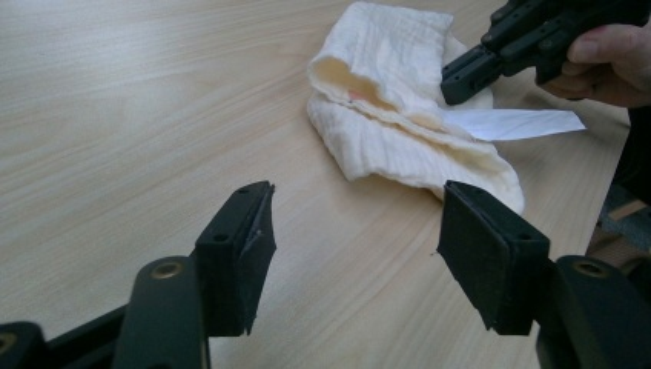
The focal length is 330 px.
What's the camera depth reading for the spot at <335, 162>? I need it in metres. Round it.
0.20 m
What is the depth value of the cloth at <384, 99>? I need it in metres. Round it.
0.22 m
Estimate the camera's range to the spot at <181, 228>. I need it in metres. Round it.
0.16 m
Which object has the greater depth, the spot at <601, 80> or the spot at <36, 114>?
The spot at <601, 80>
